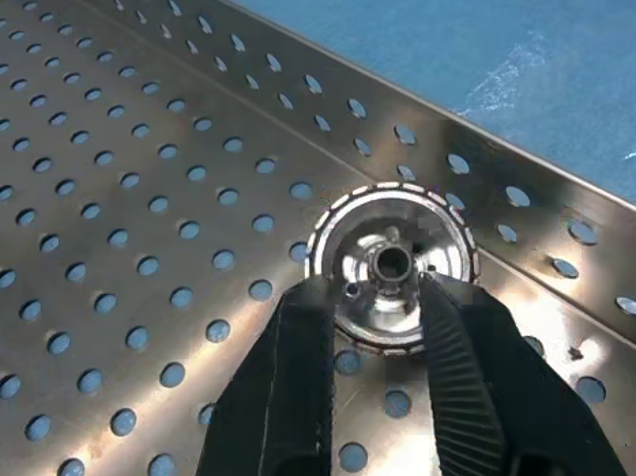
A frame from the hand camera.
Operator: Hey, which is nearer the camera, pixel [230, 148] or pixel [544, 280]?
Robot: Pixel [544, 280].
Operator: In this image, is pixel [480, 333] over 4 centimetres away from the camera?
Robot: Yes.
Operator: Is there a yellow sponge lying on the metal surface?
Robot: No, there is no yellow sponge in view.
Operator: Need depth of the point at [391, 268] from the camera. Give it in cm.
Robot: 12.6 centimetres.
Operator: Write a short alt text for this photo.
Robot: Two dark gripper fingers reach toward a shiny round part on a perforated metal surface.
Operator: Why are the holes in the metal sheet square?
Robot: The holes aren't square; they are round.
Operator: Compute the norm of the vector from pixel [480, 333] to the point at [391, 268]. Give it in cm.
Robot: 5.0 centimetres.
